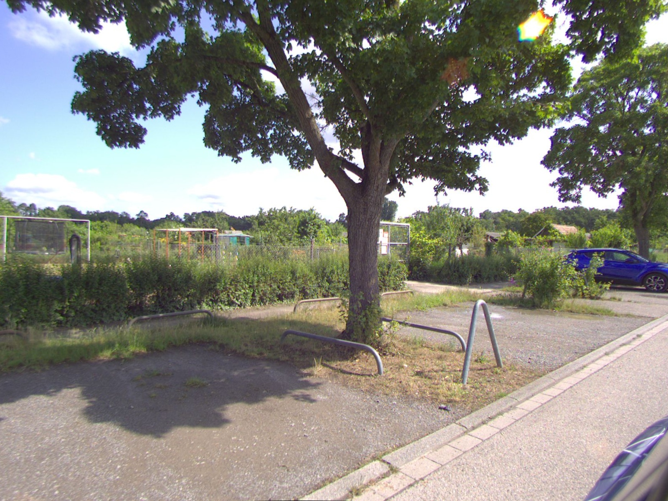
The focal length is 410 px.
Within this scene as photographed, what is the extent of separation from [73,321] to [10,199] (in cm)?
3151

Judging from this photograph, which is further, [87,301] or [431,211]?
[431,211]

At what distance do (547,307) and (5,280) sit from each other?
11.8 meters

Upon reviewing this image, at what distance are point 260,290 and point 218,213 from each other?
33288mm

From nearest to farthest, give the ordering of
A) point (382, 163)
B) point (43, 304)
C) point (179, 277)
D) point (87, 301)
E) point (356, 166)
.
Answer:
1. point (382, 163)
2. point (356, 166)
3. point (43, 304)
4. point (87, 301)
5. point (179, 277)

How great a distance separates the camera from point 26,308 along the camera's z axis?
22.2ft

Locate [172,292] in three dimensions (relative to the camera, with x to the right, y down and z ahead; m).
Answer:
(-3.45, 0.86, 8.60)

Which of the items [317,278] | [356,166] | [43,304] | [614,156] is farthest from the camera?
[614,156]

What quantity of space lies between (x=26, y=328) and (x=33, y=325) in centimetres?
11

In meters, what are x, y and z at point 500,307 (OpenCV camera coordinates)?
(4.15, 1.38, 10.77)

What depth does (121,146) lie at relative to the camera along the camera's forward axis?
245 inches

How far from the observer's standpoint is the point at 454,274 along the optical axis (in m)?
17.2

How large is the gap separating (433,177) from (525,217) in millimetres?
39237

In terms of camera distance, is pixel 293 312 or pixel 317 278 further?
pixel 317 278

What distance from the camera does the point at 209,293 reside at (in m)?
9.35

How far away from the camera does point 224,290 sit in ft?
31.4

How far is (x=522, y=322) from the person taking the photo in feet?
28.9

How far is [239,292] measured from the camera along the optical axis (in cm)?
974

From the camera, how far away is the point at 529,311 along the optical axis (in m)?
11.5

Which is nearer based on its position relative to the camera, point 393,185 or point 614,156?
point 393,185

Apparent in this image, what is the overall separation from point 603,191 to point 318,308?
57.7 feet

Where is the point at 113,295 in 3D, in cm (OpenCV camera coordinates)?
(-431, 85, 783)

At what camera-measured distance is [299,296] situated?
11.1 meters
